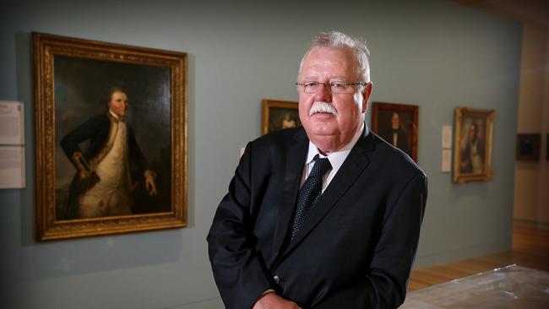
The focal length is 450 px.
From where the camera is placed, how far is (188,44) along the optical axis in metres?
4.73

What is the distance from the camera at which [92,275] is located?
170 inches

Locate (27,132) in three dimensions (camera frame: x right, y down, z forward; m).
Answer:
(-2.13, -0.19, 3.91)

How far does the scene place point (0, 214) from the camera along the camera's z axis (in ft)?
12.6

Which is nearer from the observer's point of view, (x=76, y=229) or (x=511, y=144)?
(x=76, y=229)

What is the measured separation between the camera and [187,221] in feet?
15.9

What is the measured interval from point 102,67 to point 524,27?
23.3 feet

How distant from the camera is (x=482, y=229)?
26.1ft

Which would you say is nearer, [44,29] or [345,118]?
[345,118]

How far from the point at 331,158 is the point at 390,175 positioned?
0.89 feet

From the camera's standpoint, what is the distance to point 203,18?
480 cm

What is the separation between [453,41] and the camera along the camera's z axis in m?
7.32

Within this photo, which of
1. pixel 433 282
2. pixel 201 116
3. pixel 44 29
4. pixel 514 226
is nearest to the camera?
pixel 44 29

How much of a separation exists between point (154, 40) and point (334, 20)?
8.16 feet

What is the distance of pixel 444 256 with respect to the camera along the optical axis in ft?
24.2

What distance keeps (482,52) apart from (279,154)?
6872mm

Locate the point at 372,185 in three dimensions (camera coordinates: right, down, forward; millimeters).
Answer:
(421, 132, 1939)

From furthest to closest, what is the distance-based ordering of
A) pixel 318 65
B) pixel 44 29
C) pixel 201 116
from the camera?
pixel 201 116 > pixel 44 29 > pixel 318 65

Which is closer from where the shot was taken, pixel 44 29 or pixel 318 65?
pixel 318 65

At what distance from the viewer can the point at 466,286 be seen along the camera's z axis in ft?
8.72

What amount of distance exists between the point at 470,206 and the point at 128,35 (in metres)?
6.12

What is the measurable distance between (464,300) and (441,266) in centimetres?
521

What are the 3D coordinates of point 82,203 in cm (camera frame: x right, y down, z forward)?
(-179, 45, 422)
